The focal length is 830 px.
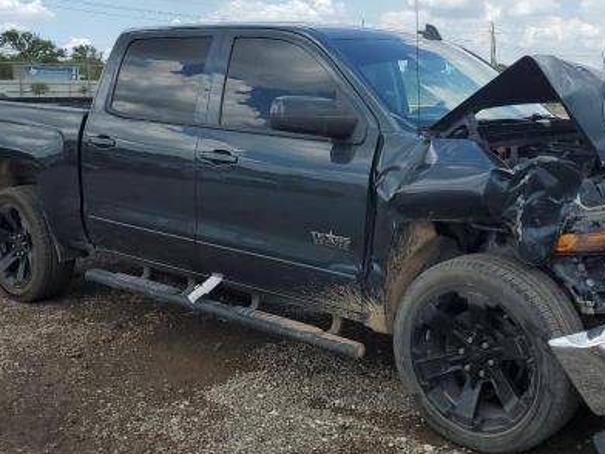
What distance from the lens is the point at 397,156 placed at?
3706 millimetres

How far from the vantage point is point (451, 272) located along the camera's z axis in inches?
135

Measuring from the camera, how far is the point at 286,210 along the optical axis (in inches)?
163

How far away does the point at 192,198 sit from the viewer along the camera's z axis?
4606 mm

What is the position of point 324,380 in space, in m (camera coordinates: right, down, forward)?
(0.12, 0.81, 4.40)

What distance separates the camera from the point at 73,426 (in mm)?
3948

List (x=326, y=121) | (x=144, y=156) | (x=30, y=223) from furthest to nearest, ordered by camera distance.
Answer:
(x=30, y=223) → (x=144, y=156) → (x=326, y=121)

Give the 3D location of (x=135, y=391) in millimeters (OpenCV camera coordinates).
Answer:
(-858, 846, 4351)

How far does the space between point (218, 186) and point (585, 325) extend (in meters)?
2.08

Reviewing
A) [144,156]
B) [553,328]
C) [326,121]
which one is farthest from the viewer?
[144,156]

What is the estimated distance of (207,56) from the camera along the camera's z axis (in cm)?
468

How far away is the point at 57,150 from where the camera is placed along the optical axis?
544 centimetres

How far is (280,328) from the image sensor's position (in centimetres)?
418

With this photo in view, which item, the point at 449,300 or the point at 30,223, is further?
the point at 30,223

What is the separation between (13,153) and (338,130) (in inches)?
115

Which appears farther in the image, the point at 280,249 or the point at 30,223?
the point at 30,223

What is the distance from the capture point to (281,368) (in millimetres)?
4606

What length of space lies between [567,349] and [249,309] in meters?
1.95

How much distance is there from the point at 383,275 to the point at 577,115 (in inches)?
46.2

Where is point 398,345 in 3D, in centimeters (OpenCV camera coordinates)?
(43, 52, 366)

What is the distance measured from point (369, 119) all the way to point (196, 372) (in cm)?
172

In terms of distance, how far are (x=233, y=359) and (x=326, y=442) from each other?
1221 millimetres

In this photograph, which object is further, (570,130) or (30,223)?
(30,223)
